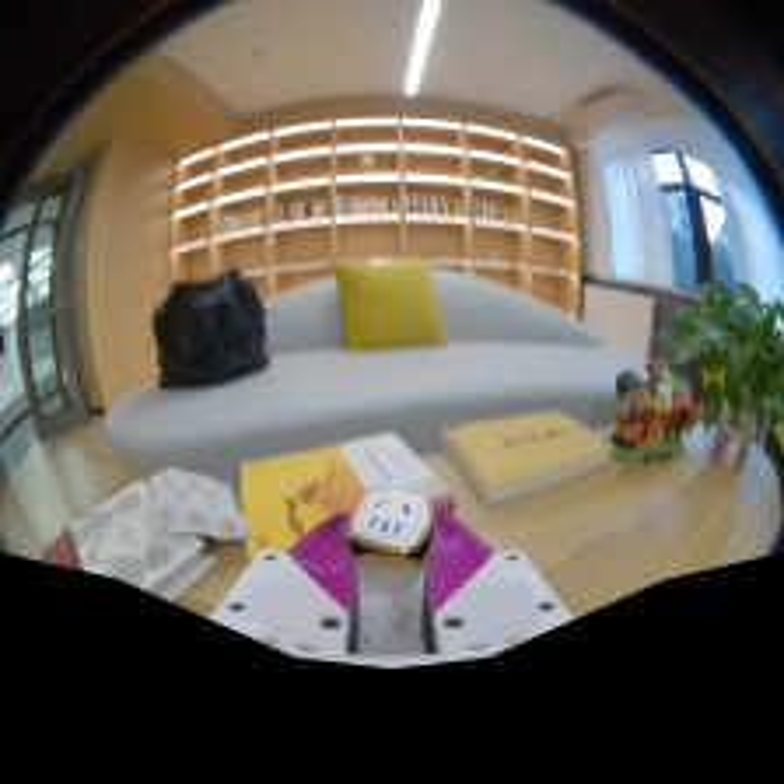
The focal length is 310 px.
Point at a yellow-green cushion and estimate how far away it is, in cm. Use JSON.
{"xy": [397, 302], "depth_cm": 110.4}
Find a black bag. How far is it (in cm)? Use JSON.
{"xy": [208, 334], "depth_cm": 70.4}
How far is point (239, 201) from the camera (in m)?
2.030
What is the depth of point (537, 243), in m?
2.498
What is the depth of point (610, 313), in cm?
213.2
